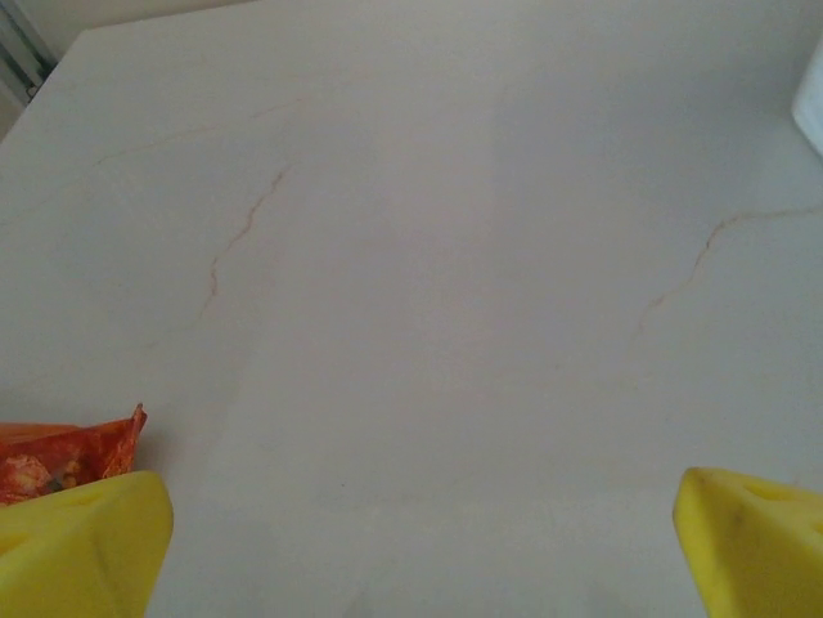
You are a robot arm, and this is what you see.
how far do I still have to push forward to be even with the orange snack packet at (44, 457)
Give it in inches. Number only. 2.2
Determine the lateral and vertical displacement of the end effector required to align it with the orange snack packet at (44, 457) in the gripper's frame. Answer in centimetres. left by 12.2; down by 4.2
